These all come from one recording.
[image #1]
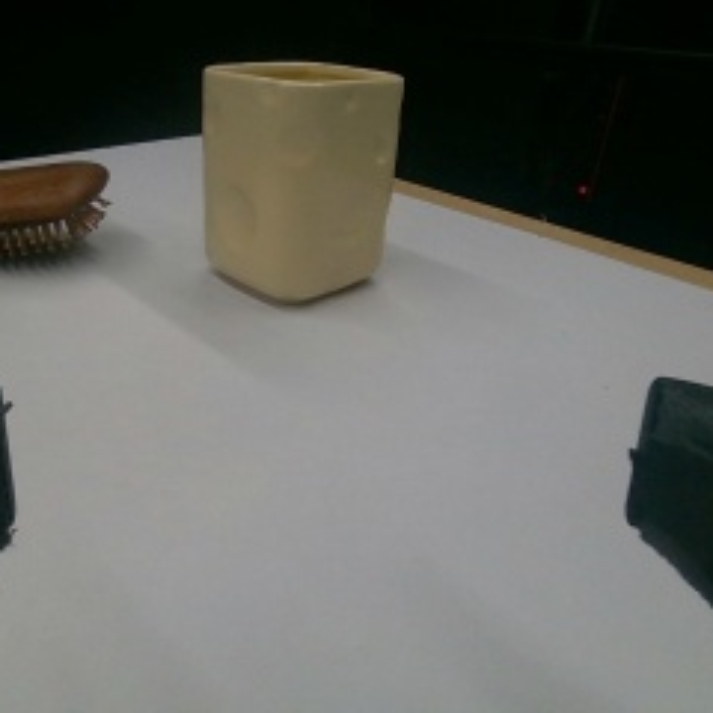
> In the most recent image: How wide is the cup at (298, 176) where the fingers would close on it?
approx. 3.9in
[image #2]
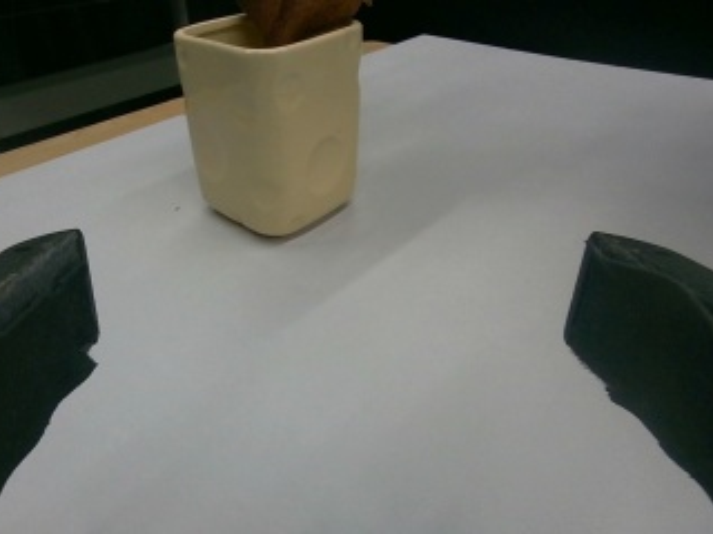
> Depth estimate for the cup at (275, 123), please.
approx. 9.5in
